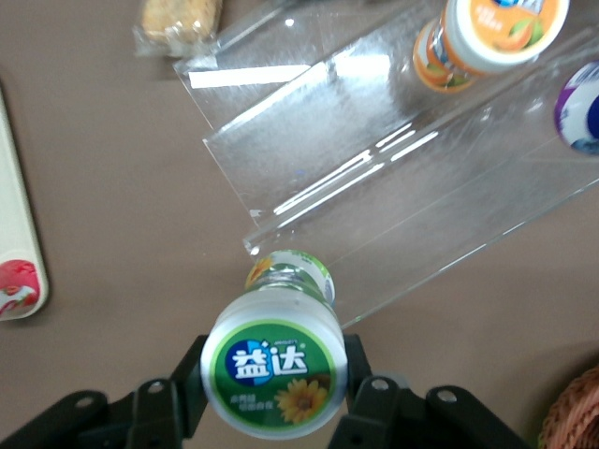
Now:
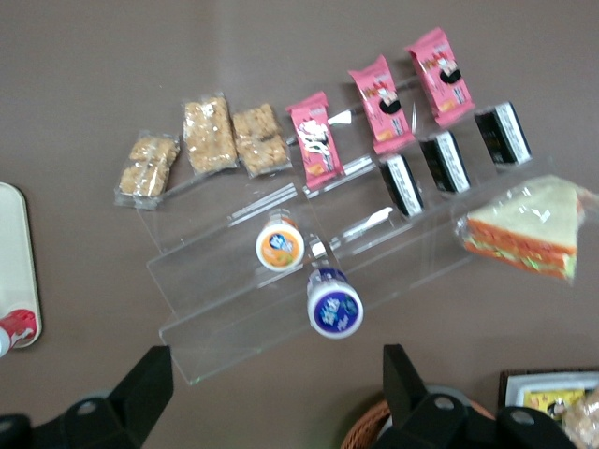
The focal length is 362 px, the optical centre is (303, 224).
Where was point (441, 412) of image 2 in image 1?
on the gripper
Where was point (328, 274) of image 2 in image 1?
out of view
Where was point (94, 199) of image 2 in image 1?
[106, 71]
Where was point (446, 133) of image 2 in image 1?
out of view
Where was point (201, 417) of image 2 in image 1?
hidden
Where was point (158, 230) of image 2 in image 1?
[211, 112]
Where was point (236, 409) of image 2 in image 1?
hidden
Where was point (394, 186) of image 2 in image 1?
out of view
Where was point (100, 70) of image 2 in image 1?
out of view
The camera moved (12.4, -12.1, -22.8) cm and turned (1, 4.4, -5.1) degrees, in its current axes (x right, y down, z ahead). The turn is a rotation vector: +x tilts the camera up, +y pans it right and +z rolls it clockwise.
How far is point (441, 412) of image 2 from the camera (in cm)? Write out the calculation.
Match in image 1: it moves with the camera, so can't triangulate
Depth by eye ≈ 9.1 cm
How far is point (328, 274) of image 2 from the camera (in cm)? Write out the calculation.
Match in image 1: out of view, so can't triangulate
Depth by eye ≈ 40.7 cm
